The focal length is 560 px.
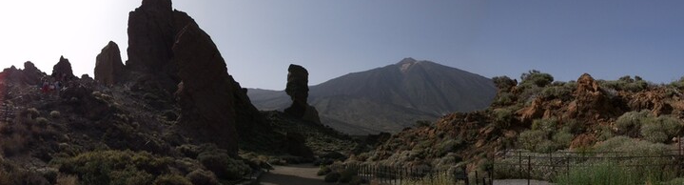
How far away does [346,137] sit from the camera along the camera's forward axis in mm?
75702

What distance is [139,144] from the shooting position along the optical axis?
97.7 feet

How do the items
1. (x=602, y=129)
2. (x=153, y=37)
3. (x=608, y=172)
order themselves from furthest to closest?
(x=153, y=37) → (x=602, y=129) → (x=608, y=172)

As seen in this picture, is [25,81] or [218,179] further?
[25,81]

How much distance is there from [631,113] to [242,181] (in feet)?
60.9

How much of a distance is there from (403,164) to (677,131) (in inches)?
560

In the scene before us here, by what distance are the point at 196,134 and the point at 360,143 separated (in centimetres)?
3494

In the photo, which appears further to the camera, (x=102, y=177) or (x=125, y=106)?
(x=125, y=106)

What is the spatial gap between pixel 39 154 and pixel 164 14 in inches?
1504

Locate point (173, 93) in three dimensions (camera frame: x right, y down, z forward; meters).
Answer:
(-15.49, 0.13, 51.94)

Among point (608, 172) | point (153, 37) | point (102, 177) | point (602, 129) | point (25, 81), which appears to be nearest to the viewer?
point (608, 172)

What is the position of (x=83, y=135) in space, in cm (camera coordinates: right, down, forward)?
(-1259, 211, 2764)

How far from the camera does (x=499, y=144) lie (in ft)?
85.4

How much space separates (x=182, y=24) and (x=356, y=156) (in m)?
25.3

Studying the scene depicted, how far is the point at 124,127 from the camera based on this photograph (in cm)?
3098

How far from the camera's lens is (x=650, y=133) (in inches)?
804

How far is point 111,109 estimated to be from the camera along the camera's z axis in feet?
111

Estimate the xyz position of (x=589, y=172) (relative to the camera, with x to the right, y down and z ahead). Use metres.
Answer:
(4.39, 1.41, 9.77)

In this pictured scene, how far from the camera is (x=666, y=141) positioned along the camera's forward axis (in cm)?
2007

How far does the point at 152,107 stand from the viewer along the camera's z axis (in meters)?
46.5

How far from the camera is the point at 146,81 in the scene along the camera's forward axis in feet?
171

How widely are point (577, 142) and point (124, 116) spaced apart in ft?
83.9

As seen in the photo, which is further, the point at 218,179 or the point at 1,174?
the point at 218,179
